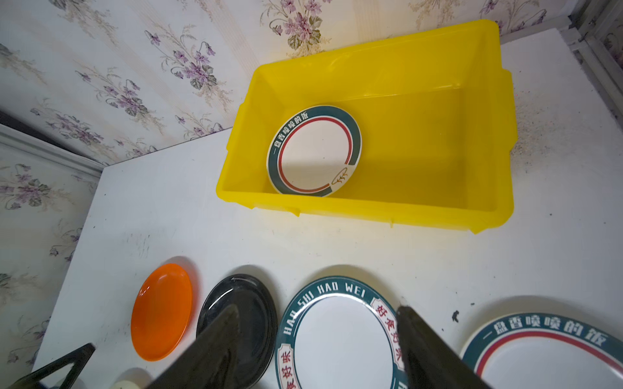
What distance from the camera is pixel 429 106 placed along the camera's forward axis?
1.165 ft

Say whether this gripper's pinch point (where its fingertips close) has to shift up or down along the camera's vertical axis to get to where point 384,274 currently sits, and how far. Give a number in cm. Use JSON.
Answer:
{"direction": "down", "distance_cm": 5.5}

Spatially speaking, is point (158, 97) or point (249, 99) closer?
point (249, 99)

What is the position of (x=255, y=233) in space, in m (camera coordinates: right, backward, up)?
(-0.110, -0.402, -0.070)

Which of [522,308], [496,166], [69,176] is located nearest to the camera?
[496,166]

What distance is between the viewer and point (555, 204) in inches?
10.30

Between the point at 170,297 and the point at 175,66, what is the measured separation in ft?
1.406

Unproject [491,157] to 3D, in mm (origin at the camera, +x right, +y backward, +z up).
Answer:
(177, -220, 33)

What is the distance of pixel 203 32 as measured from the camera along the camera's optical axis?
0.389 metres

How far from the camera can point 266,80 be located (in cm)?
41.1

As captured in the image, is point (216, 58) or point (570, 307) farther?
point (216, 58)

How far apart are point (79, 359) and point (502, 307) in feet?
1.753

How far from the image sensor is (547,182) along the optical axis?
0.892 feet

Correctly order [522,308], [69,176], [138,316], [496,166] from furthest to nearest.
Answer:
[69,176] → [138,316] → [522,308] → [496,166]

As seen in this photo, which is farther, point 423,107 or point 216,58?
point 216,58

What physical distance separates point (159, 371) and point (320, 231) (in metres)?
0.367

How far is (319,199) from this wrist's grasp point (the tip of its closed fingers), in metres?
0.178

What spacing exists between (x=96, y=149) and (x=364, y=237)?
32.19 inches

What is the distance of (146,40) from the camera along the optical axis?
401mm

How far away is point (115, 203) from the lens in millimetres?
600

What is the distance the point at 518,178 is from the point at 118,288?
2.506 ft

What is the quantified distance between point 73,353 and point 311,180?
1.290 ft

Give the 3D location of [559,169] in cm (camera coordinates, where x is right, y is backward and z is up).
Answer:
(30.5, -27.2, 2.7)

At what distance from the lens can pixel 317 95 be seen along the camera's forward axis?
42.2 centimetres

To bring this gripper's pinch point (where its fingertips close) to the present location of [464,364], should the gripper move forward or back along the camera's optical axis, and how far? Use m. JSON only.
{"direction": "back", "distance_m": 0.037}

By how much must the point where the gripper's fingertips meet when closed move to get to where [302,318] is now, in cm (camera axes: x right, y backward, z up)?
(-1.7, -22.0, -11.9)

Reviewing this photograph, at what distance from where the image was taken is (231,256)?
40.5 cm
